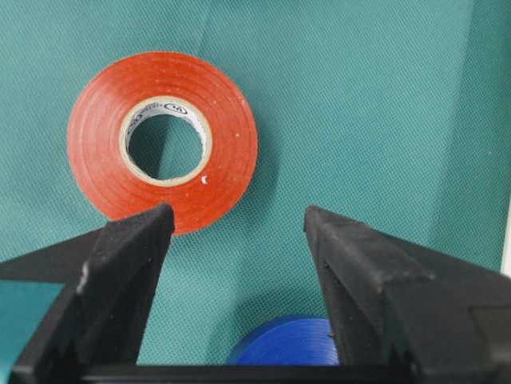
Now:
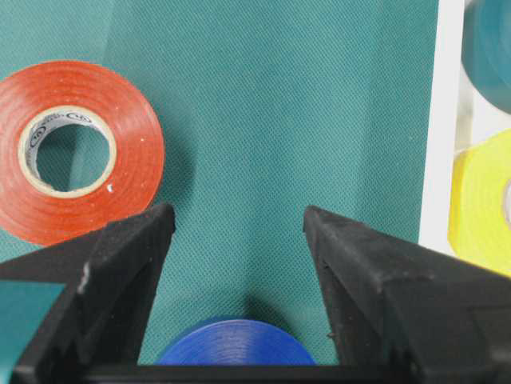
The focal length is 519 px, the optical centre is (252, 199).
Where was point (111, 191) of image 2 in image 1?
[205, 183]
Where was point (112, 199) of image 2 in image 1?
[206, 191]
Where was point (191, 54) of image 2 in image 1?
[282, 53]
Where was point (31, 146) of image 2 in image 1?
[128, 132]
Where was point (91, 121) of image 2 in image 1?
[187, 113]
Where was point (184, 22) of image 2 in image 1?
[278, 22]
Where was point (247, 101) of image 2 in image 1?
[334, 104]
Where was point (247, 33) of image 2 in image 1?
[337, 37]
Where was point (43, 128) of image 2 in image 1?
[140, 116]
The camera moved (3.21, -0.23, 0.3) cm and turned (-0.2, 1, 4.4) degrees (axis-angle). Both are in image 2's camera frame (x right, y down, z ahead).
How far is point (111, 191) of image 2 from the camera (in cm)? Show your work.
Same point in image 1: (205, 183)
Lens distortion: small
With the camera's turn undone = (205, 183) rotated by (0.2, -1, -4.4) degrees = (195, 185)
Shift in x = 195 - 111 = 84 px
Pixels from centre = 195 - 252 = -57 px
Depth = (focal length * move right - pixels from centre * move ahead) / shift = (519 * 3.21 - (-57) * 0.3) / 84 = (1665.99 - (-17.1)) / 84 = 1683.09 / 84 = 20.0 cm
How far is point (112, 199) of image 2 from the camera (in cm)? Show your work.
Same point in image 1: (206, 191)
Lens distortion: small
With the camera's turn undone = (206, 191) rotated by (0.2, -1, -4.4) degrees = (196, 193)
Shift in x = 196 - 112 = 84 px
Pixels from centre = 196 - 252 = -56 px
Depth = (focal length * move right - pixels from centre * move ahead) / shift = (519 * 3.21 - (-56) * 0.3) / 84 = (1665.99 - (-16.8)) / 84 = 1682.79 / 84 = 20.0 cm
